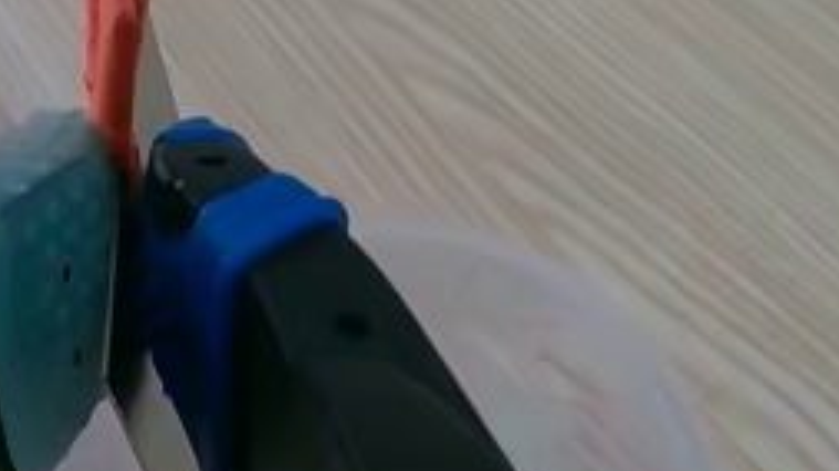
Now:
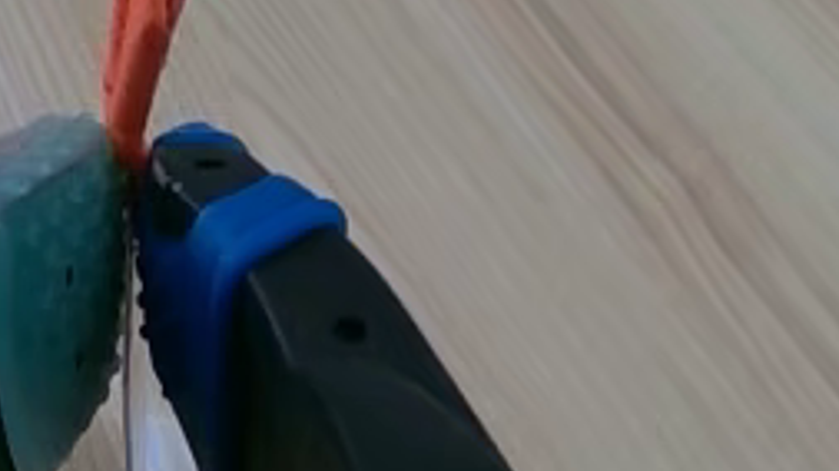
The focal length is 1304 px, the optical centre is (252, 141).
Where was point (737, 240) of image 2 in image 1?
out of view
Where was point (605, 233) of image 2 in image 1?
out of view
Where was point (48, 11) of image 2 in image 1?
out of view
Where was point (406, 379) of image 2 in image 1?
on the gripper
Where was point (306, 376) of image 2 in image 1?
on the gripper
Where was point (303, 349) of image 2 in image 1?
on the gripper
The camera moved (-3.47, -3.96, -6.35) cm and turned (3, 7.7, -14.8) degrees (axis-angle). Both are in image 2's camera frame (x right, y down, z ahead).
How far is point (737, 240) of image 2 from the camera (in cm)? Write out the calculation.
Match in image 1: out of view, so can't triangulate
Estimated depth ≈ 37.4 cm
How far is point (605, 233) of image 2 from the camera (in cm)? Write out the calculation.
Match in image 1: out of view, so can't triangulate
Estimated depth ≈ 37.5 cm
